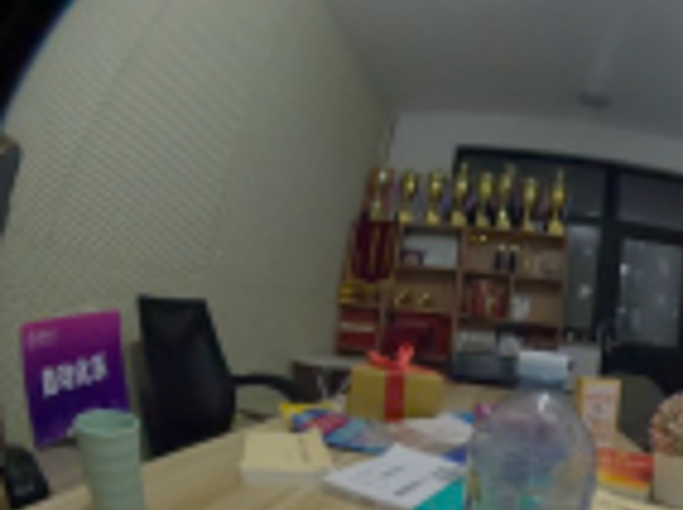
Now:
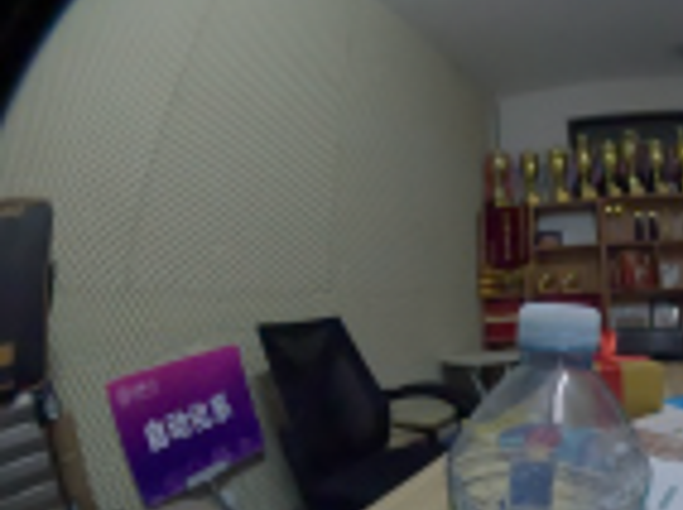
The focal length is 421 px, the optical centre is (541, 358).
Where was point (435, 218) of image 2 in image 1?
[310, 220]
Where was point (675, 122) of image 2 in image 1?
[558, 165]
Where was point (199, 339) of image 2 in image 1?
[93, 298]
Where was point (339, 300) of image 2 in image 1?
[209, 284]
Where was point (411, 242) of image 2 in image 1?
[283, 240]
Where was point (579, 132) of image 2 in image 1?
[463, 159]
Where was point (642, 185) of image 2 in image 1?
[510, 219]
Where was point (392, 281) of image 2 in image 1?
[258, 274]
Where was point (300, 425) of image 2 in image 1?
[158, 394]
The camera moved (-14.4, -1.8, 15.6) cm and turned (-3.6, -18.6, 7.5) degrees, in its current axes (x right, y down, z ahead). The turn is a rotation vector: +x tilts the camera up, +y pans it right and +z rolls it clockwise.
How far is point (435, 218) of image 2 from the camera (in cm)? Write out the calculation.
Match in image 1: (310, 220)
Lens distortion: too large to triangulate
Depth by eye ≈ 267.3 cm
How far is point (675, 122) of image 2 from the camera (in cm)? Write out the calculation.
Match in image 1: (558, 165)
Lens distortion: too large to triangulate
Depth by eye ≈ 311.7 cm
